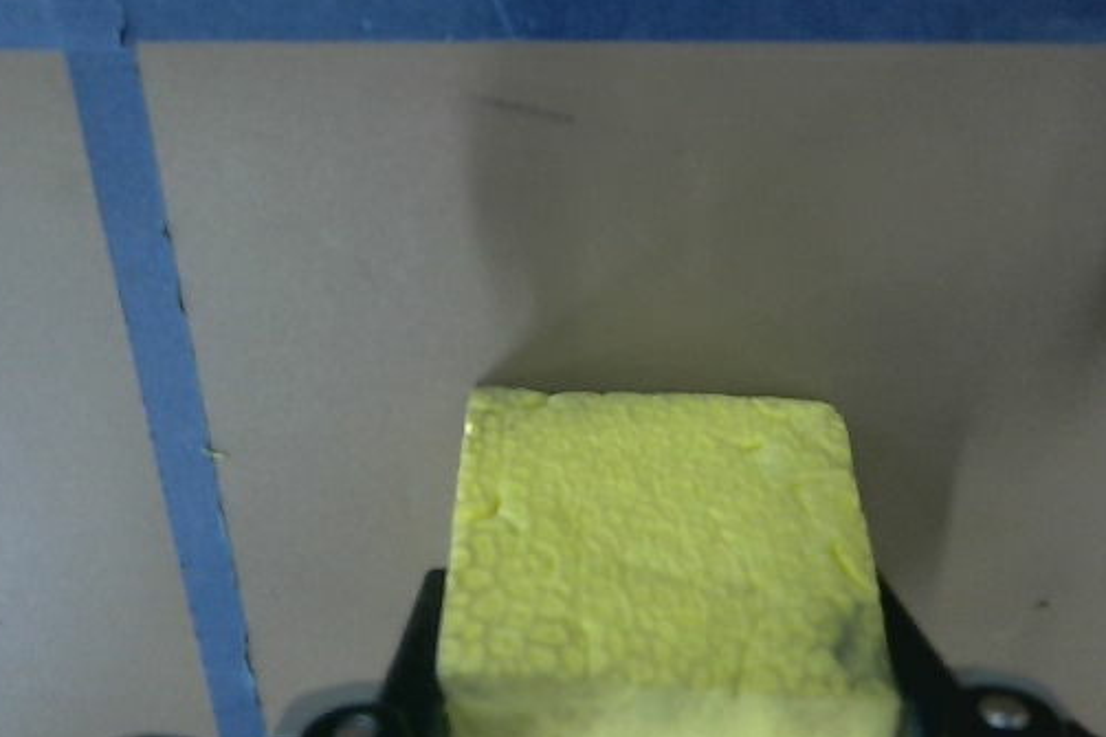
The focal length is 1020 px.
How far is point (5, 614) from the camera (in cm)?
19.4
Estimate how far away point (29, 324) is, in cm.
16.3
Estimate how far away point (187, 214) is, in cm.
15.4
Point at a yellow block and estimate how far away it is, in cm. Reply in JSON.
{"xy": [656, 559], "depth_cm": 13.0}
